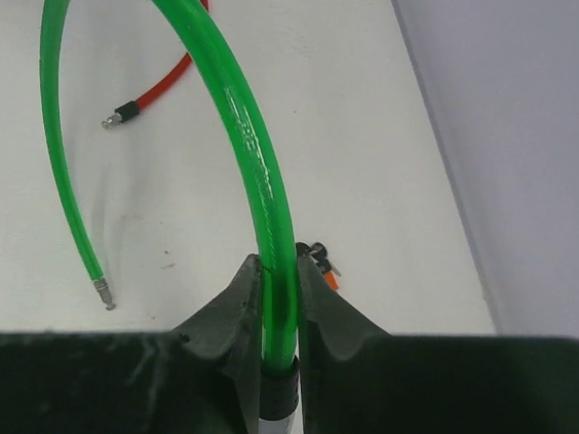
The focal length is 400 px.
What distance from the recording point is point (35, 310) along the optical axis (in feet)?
1.240

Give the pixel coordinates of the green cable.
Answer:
(254, 164)

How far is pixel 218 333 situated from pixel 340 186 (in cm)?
51.3

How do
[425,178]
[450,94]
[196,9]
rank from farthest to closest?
[450,94] → [425,178] → [196,9]

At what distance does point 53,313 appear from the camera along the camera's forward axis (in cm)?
38.3

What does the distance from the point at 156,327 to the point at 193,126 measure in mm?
255

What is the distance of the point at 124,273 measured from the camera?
0.422 m

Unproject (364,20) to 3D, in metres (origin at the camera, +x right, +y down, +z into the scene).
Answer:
(0.140, -0.365, 0.737)

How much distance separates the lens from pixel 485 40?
25.29 inches

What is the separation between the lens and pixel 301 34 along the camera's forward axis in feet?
2.152

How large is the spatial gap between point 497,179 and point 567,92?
150 mm

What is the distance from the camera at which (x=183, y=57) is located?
53.8 cm

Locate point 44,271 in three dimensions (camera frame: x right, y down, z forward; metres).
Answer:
(-0.244, 0.054, 0.393)

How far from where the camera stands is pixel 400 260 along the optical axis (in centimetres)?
57.5

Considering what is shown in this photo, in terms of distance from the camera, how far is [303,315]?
0.320 ft

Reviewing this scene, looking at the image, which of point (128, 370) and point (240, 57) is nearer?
point (128, 370)

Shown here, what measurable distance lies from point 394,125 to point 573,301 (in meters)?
0.362

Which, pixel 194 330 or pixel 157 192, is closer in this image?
pixel 194 330
